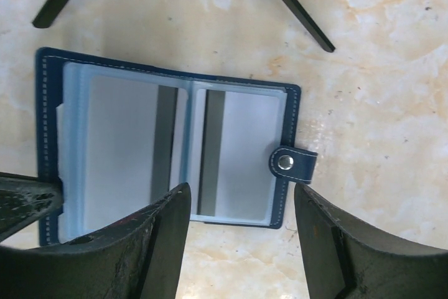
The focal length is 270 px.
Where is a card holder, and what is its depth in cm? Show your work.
Pixel: (147, 128)
Edges: (37, 146), (293, 139)
Apparent span = √((293 − 37)² + (146 − 139)²) = 256 px
Real span ≈ 14.4 cm
Distance from the camera = focal length × real span ÷ apparent span = 270 × 14.4 ÷ 256 = 15.2 cm
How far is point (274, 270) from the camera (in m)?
0.21
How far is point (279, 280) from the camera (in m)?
0.21
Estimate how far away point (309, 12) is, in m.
0.18
